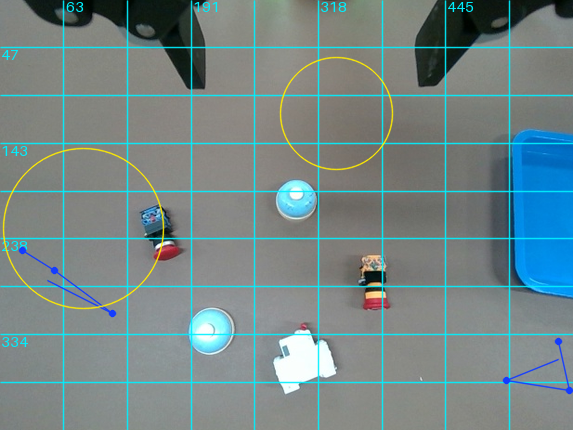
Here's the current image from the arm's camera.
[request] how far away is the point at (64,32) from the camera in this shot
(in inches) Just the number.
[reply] 25.7
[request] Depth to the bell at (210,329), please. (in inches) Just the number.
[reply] 18.9
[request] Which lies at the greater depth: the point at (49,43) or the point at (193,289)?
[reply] point at (49,43)
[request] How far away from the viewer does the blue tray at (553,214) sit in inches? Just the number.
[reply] 22.5
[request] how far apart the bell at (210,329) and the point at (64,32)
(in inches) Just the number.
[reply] 23.6
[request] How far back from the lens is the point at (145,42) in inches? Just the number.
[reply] 25.6
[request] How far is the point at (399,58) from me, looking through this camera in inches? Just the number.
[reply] 25.6
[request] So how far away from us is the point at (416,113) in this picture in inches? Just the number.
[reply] 24.4
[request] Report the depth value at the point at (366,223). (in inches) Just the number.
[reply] 22.3
